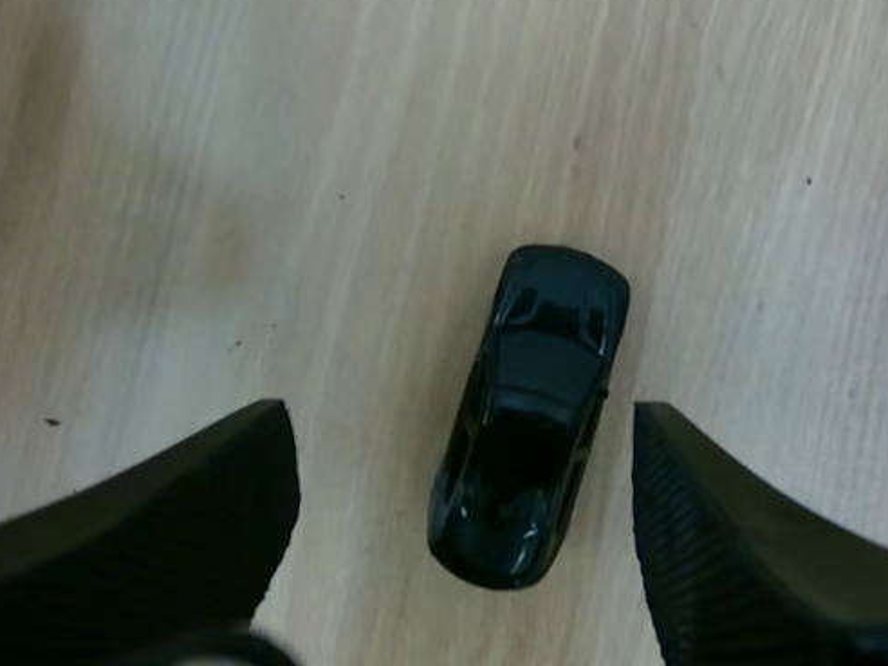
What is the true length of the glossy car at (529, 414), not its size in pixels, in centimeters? Approximately 6.7 cm
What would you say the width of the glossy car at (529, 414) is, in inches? Approximately 1.0 in
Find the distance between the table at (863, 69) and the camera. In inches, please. Approximately 6.1 in
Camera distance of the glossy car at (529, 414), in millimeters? Approximately 132 mm
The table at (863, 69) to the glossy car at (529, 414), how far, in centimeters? Approximately 10.6 cm
